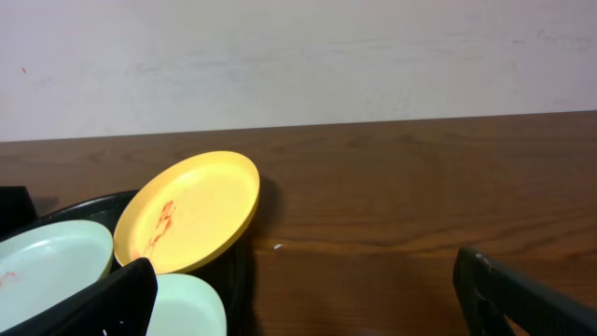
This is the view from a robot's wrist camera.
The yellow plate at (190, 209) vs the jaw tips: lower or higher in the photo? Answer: higher
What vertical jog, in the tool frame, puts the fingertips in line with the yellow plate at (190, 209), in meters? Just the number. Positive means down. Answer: 0.13
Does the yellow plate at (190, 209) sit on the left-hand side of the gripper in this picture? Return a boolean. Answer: true
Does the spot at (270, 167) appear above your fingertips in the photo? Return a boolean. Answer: true
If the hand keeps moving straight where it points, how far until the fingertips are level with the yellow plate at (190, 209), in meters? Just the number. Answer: 0.25
